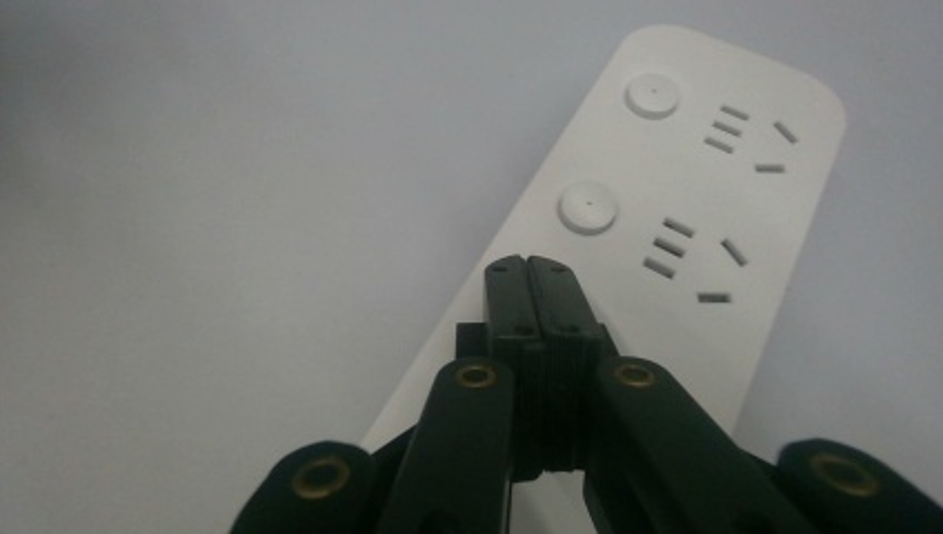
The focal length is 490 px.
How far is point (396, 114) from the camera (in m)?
0.178
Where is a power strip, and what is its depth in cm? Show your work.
Pixel: (670, 201)
Edge pixels: (512, 213), (753, 368)
Apparent size = sqrt((753 - 512)**2 + (368 - 213)**2) = 287 px
Actual size ~ 6.6 cm
Distance = focal length * actual size / apparent size = 490 * 6.6 / 287 = 11.3 cm
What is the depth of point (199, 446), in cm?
13.3
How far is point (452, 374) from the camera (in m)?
0.069
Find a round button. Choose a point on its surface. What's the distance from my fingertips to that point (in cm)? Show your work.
Where the fingertips would meet: pixel (509, 294), depth ~ 11.2 cm
Round button: pixel (588, 208), depth ~ 12.3 cm
Ahead = object depth - fingertip depth = 12.3 - 11.2 = 1.1 cm
Right of the fingertips ~ 2.1 cm
Down from the fingertips ~ -2.1 cm
Distance = sqrt(ahead**2 + right**2 + down**2) = sqrt(1.1**2 + 2.1**2 + (-2.1)**2) = 3.2 cm
